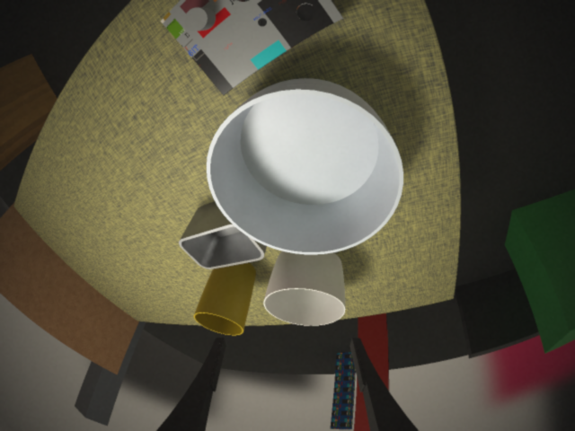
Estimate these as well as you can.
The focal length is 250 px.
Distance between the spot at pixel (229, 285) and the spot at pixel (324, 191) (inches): 11.0
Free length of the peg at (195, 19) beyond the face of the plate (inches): 0.8
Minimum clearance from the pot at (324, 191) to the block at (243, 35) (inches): 0.8
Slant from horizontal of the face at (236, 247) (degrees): 90
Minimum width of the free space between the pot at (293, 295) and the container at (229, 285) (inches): 1.8
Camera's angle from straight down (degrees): 43
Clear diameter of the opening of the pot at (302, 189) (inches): 8.8
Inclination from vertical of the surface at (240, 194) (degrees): 5
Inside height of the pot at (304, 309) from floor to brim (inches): 4.1
